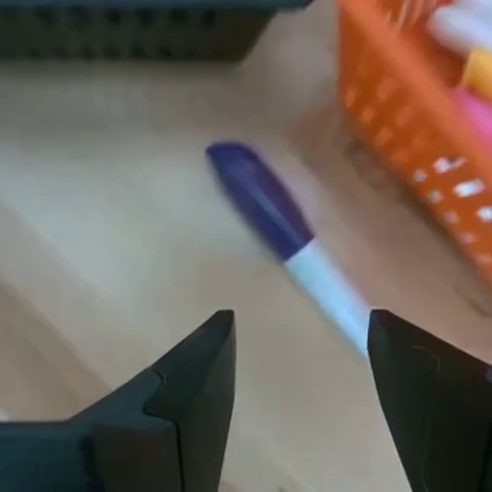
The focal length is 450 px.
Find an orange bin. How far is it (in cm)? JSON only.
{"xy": [399, 70], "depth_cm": 7.8}
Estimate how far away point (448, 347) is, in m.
0.08
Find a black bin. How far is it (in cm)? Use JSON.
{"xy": [77, 29], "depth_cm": 10.1}
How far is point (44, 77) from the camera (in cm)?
13.2
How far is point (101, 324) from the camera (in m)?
0.13
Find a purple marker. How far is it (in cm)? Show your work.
Location: (256, 192)
Edges: (278, 258), (311, 231)
Span in pixels = sqrt((311 - 278)^2 + (258 - 231)^2) = 43 px
Real span: about 1.2 cm
Distance from the camera = focal length * real span / span in pixels = 450 * 1.2 / 43 = 12.6 cm
